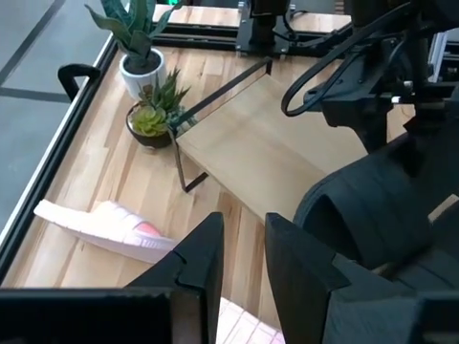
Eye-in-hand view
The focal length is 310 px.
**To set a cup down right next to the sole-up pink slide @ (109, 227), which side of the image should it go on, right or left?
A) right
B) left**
B) left

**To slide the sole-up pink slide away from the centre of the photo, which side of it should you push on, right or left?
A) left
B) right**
B) right

